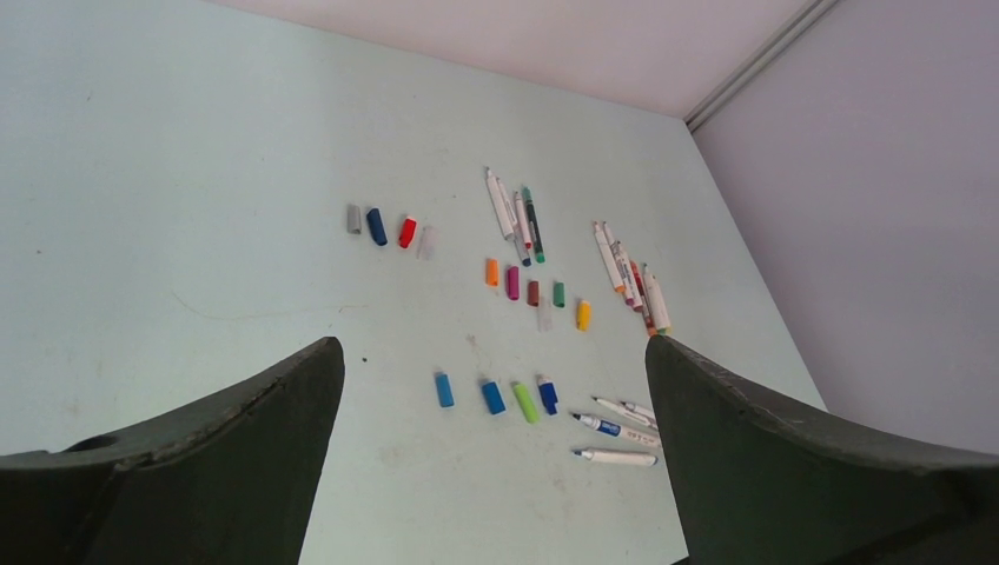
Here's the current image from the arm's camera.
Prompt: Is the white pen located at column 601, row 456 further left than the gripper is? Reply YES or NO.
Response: NO

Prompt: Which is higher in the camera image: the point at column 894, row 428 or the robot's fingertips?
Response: The robot's fingertips

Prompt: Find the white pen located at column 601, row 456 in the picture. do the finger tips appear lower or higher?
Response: Higher

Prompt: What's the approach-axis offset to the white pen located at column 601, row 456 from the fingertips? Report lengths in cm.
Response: Approx. 12.1 cm

